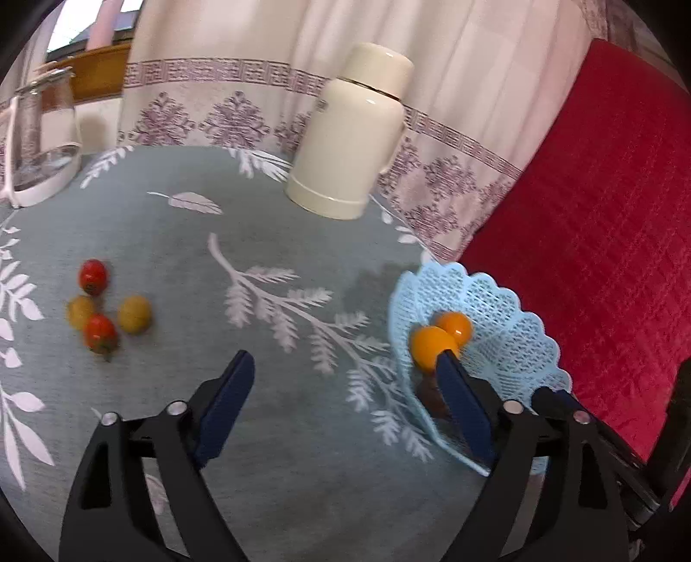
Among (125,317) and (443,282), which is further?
(443,282)

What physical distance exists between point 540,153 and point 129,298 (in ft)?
4.201

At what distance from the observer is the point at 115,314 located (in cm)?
14.8

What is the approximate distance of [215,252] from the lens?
0.229 metres

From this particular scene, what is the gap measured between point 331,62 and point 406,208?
0.487 metres

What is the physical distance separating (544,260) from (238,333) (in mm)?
1016

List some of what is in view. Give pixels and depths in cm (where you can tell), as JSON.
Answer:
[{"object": "red quilted cushion", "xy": [605, 216]}, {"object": "basket", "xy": [510, 311], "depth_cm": 26.0}, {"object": "glass pitcher", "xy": [43, 134]}, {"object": "cream thermos jug", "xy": [350, 143], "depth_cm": 29.6}]

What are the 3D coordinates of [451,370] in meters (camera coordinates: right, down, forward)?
(0.043, 0.035, 0.096)

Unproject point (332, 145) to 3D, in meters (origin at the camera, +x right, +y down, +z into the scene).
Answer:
(-0.013, -0.171, 0.299)

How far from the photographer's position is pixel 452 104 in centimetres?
55.9

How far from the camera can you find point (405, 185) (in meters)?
0.736

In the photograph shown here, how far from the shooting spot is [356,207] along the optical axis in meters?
0.367

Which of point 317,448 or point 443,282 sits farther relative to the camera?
point 443,282

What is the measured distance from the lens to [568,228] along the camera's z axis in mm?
692

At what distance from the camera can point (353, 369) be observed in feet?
0.647

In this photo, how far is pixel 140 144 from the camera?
33.8 cm

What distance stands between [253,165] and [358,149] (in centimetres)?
19.0

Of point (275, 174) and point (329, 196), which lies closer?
point (329, 196)
